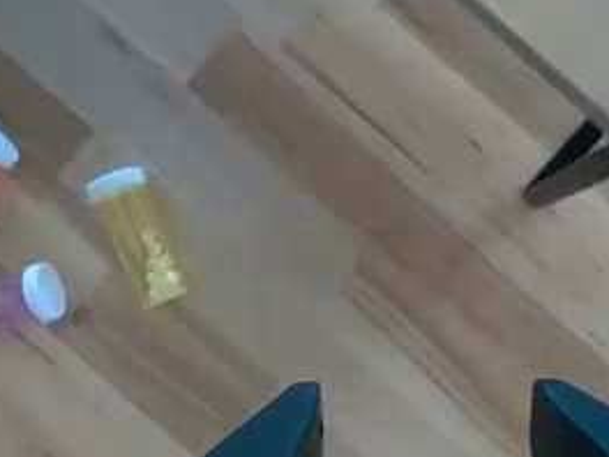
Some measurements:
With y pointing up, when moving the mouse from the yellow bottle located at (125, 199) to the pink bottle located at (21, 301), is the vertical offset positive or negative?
negative
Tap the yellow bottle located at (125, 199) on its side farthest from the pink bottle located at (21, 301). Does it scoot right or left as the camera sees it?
left
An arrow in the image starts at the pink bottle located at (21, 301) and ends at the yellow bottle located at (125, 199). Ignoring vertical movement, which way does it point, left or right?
right
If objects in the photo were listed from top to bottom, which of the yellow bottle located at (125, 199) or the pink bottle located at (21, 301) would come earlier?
the yellow bottle
